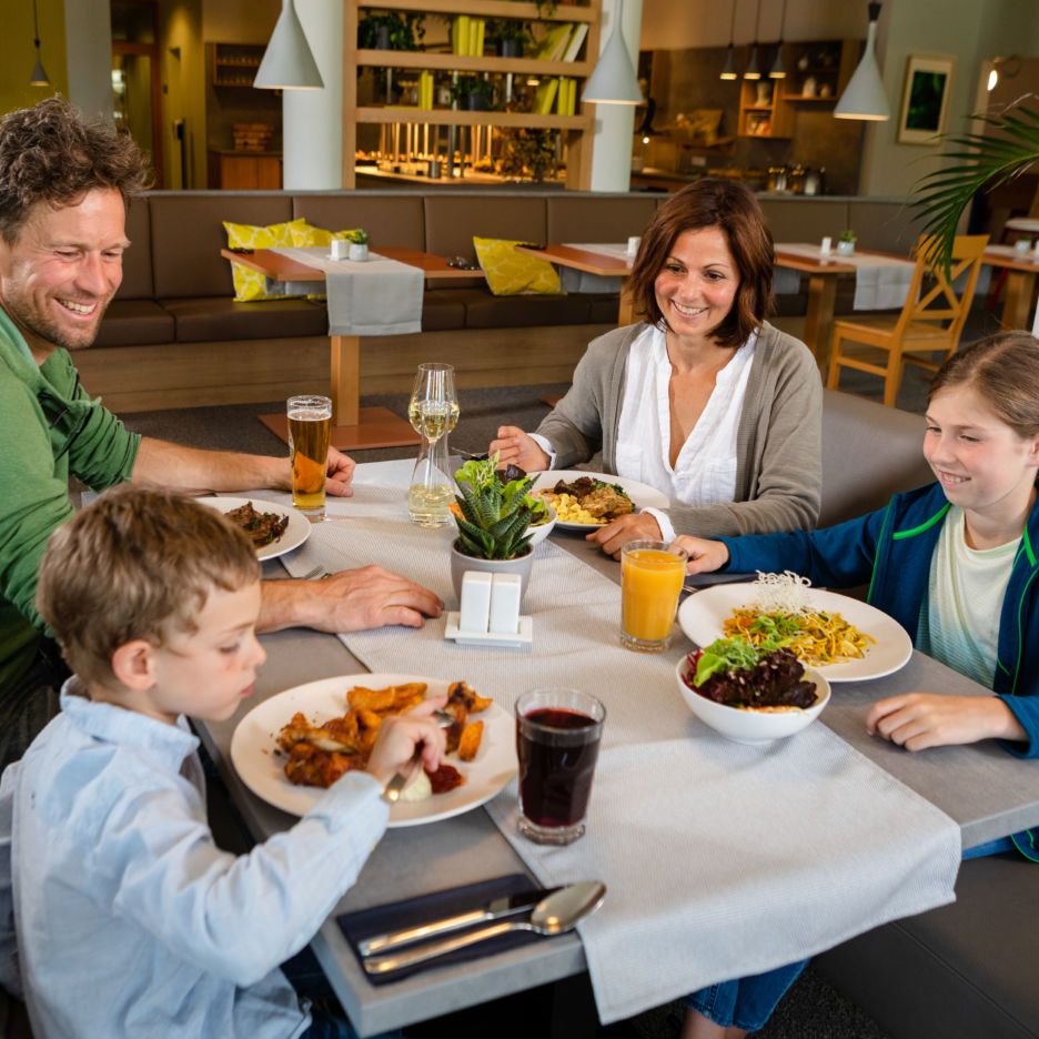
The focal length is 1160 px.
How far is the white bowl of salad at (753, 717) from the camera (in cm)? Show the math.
Edge pixels: (677, 687), (830, 699)
Actual size ≈ 16.2 cm
Size in the image = √((830 − 677)² + (699 − 687)²) = 153 px
Depth = focal length × actual size ÷ size in the image = 1160 × 16.2 ÷ 153 = 122.8 cm
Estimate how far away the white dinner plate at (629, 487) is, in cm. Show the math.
Edge pixels: (535, 491), (659, 491)
Actual size ≈ 22.0 cm
Size in the image = 659 − 535 = 124 px
Depth = focal length × actual size ÷ size in the image = 1160 × 22.0 ÷ 124 = 205.8 cm
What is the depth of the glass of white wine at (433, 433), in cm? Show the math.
Edge pixels: (433, 362), (433, 526)
Actual size ≈ 27.0 cm
Size in the image = 526 − 362 = 164 px
Depth = focal length × actual size ÷ size in the image = 1160 × 27.0 ÷ 164 = 191.0 cm
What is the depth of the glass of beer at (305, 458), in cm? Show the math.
Edge pixels: (310, 395), (310, 521)
Actual size ≈ 20.0 cm
Size in the image = 521 − 395 = 126 px
Depth = focal length × actual size ÷ size in the image = 1160 × 20.0 ÷ 126 = 184.1 cm
